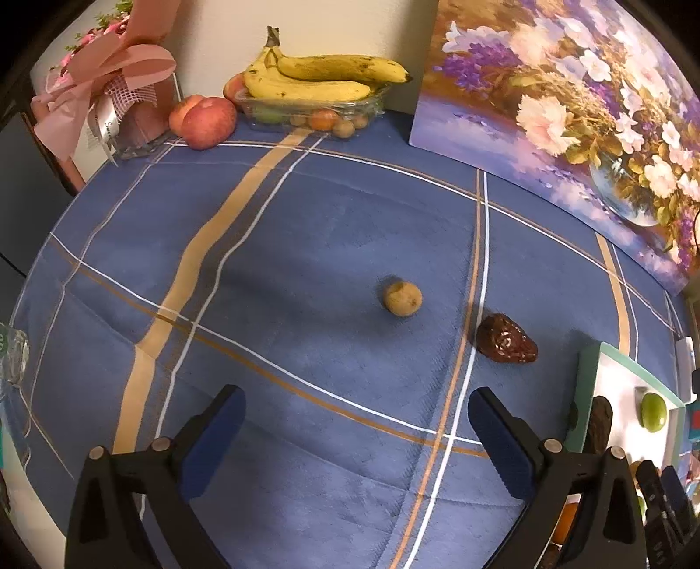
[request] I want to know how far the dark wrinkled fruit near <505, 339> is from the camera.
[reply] Depth: 16.5 cm.
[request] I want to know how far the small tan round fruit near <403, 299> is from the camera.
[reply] Depth: 18.2 cm.
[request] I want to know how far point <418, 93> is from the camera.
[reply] Depth: 28.6 cm.
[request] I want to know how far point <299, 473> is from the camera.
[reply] Depth: 14.7 cm.
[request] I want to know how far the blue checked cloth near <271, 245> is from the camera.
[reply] Depth: 21.0 cm.
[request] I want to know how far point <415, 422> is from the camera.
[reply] Depth: 16.5 cm.
